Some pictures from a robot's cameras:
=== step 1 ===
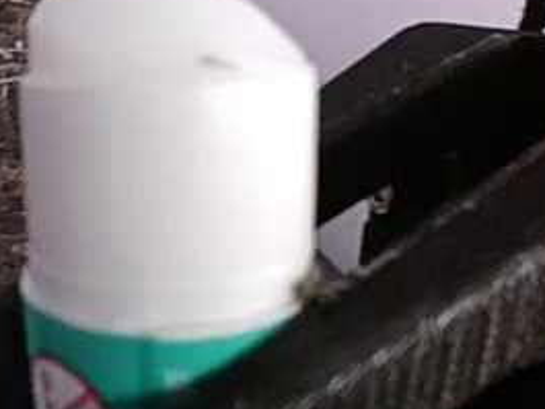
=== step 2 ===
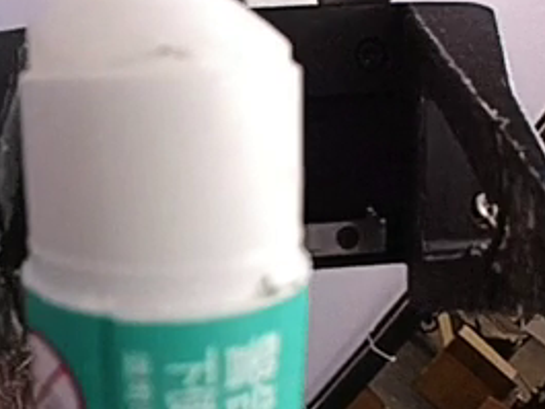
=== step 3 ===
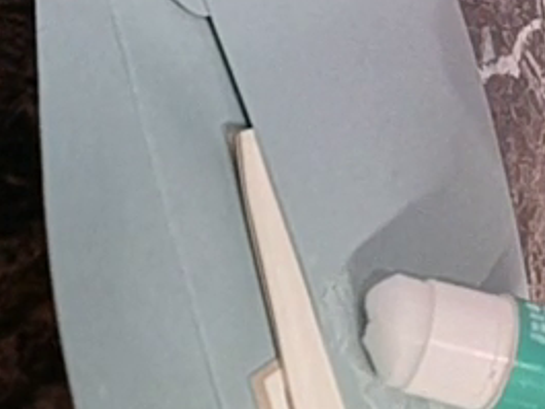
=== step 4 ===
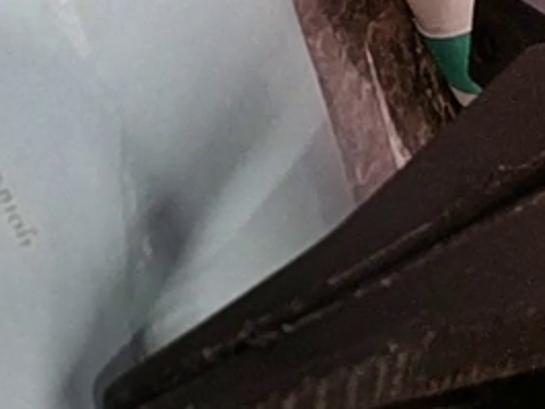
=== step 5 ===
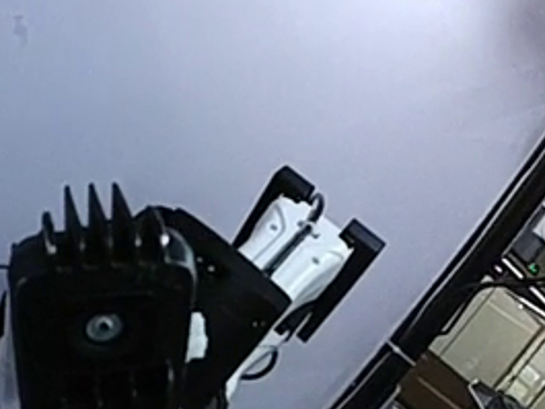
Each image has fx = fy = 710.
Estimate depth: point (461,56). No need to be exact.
71 cm
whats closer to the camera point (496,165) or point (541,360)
point (496,165)
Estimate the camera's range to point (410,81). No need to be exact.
71 cm
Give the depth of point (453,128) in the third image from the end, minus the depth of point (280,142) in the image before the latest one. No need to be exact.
4 cm
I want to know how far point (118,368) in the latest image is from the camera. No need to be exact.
15 cm
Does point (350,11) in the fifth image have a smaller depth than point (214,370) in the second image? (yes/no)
no
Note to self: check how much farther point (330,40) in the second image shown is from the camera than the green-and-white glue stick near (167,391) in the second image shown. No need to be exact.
10 cm
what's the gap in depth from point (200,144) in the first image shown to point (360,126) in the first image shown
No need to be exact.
4 cm
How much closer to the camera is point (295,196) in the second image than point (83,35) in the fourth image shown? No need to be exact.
4 cm
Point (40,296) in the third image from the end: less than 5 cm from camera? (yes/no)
no
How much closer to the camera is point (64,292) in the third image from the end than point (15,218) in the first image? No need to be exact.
40 cm
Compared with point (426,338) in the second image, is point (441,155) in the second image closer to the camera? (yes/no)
yes
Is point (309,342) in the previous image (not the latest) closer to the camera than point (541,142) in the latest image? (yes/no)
yes
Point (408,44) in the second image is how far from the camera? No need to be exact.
15 cm
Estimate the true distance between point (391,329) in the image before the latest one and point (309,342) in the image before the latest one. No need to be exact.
1 cm
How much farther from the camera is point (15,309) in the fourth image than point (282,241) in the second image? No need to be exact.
3 cm
